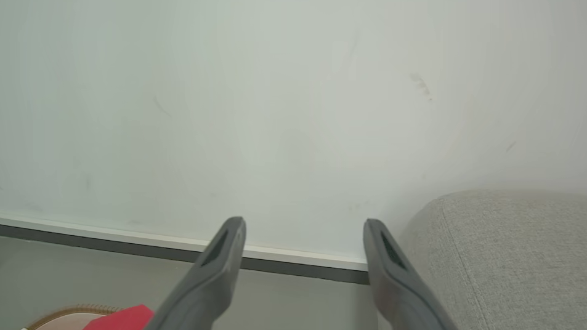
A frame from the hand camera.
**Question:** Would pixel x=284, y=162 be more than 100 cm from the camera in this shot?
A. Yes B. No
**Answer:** B

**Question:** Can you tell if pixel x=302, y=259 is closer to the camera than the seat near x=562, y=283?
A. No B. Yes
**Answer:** A

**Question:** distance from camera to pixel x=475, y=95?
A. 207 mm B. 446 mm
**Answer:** B

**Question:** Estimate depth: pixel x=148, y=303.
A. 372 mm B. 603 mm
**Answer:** B

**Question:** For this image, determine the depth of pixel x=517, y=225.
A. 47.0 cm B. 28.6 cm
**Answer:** B

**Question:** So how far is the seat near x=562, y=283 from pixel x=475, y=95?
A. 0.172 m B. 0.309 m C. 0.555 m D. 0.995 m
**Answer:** B

